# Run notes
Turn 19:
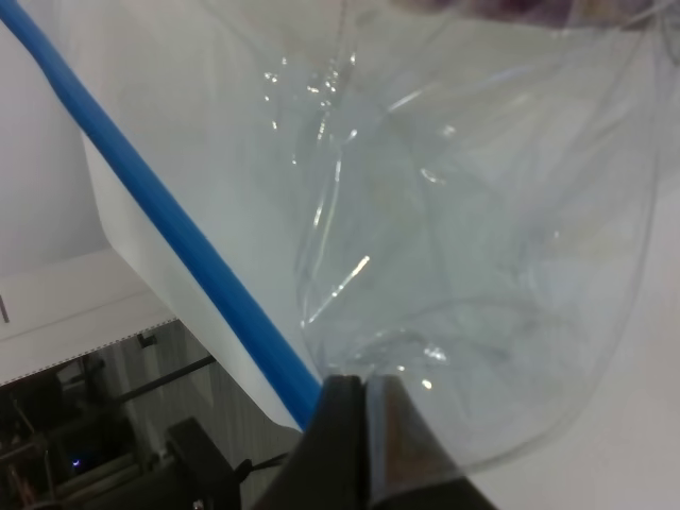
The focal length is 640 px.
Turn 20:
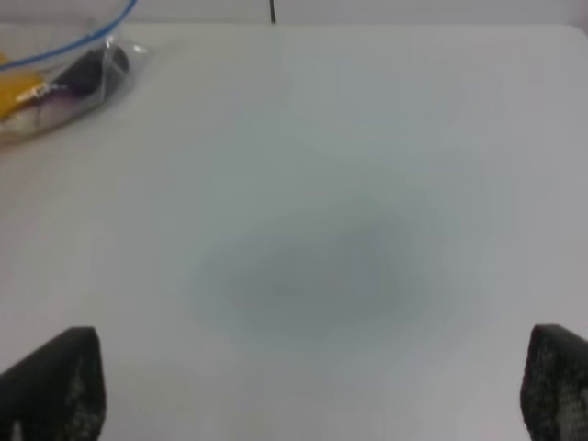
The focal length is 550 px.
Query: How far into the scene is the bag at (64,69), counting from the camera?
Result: 47.9 centimeters
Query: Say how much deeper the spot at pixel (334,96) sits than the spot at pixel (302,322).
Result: 16.1 centimeters
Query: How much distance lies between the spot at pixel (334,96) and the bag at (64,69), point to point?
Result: 23.3 centimeters
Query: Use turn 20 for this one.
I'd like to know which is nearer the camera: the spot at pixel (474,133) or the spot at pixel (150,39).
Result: The spot at pixel (474,133)
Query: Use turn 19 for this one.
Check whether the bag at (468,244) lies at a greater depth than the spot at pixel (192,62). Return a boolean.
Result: False
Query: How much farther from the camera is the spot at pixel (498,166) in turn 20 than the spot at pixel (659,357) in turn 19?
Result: 23.5 centimeters
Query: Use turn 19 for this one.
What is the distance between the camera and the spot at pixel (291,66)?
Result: 29.3 centimeters
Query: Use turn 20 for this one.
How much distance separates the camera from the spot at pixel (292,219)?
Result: 38.0 centimeters
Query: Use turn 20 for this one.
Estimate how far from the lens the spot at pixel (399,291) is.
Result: 33.4 centimeters
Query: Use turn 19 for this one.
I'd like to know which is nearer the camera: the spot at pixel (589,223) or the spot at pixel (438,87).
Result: The spot at pixel (589,223)
